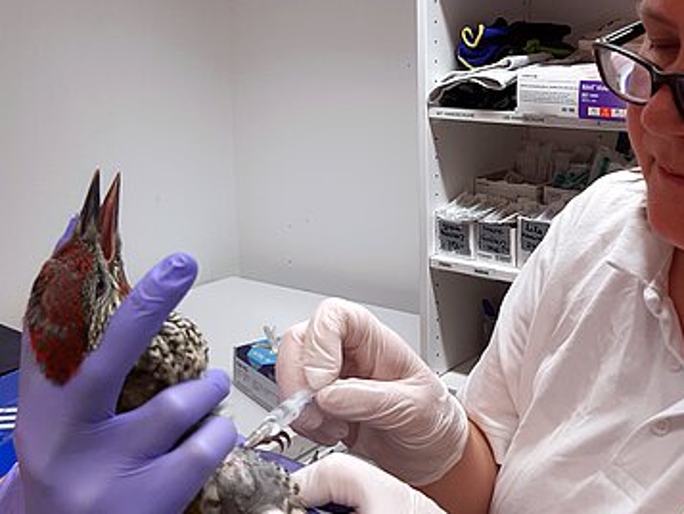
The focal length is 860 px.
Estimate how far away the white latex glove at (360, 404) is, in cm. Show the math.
Edge pixels: (292, 326), (443, 476)
Physical size ≈ 12.9 cm
Size in the image = sqrt((443 - 292)^2 + (476 - 326)^2) = 213 px
Depth = focal length * physical size / size in the image = 860 * 12.9 / 213 = 52.1 cm
